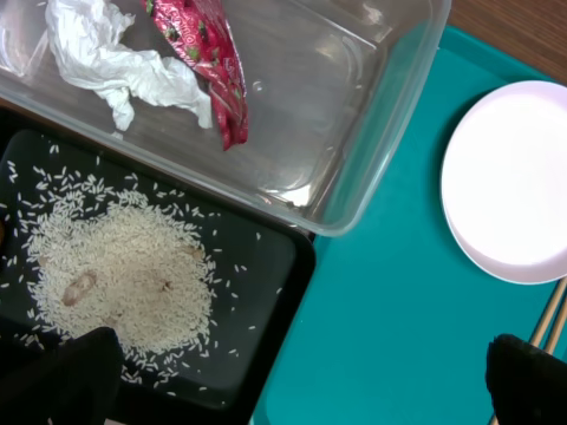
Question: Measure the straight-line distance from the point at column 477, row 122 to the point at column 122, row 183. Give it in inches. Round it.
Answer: 13

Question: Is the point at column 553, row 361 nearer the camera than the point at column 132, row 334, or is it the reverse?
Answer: point at column 553, row 361

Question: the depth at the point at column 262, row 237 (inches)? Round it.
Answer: 13

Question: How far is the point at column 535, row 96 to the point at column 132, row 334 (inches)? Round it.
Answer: 17

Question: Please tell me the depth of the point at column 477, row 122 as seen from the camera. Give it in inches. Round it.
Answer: 14

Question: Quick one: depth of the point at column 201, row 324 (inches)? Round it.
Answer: 13

